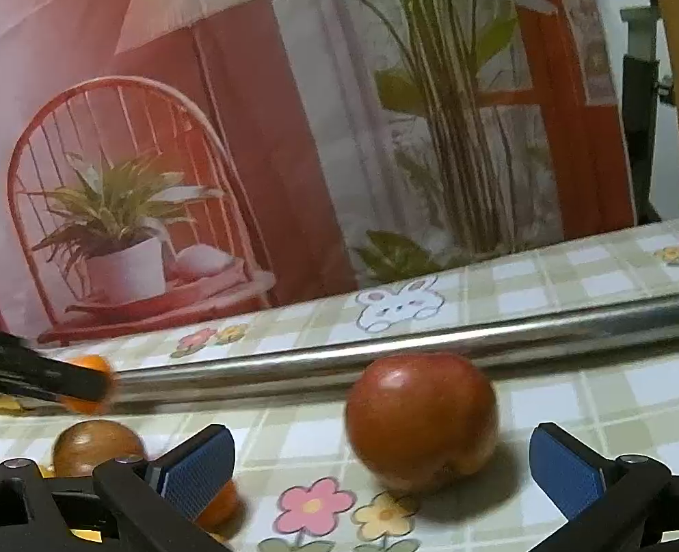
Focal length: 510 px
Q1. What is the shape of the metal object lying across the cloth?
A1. It is long, straight and cylindrical.

Q2. What's the depth of the red apple near (421, 421) in this frame?
A2. About 0.203 m.

Q3. Camera-to-point (340, 550) range?
A3. About 0.207 m.

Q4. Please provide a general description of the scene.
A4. Several round items, some of them orange or brown, rest on a checked cloth decorated with flowers and a rabbit, and a metal tube lies across it. Behind them is a backdrop showing a chair and green plants. Dark gripper jaws with blue pads are visible in the foreground.

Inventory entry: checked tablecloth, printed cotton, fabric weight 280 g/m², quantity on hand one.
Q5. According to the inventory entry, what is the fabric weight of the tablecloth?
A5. 280 g/m²

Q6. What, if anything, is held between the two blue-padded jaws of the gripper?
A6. Nothing is held.

Q7. From the camera's point of view, is the checked tablecloth near (645, 414) or point (653, 180) farther away?
A7. Looks like point (653, 180).

